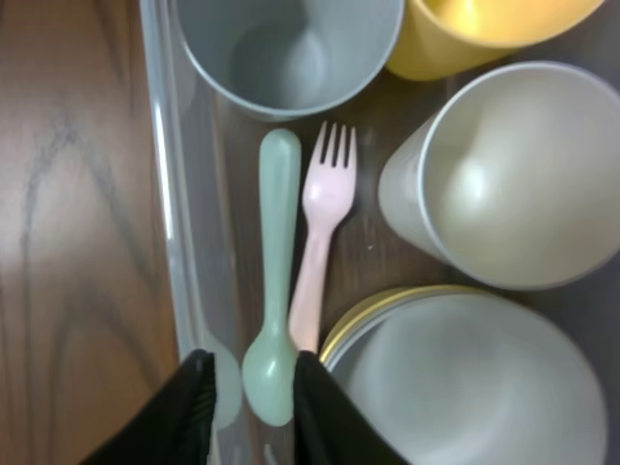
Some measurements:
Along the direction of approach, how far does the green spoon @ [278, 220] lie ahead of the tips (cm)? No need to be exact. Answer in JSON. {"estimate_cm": 13}
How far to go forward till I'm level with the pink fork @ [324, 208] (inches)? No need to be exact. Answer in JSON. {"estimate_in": 5}
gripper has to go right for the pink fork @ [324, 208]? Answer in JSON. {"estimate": true}
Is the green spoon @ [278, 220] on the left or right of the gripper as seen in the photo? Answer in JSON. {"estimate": "right"}
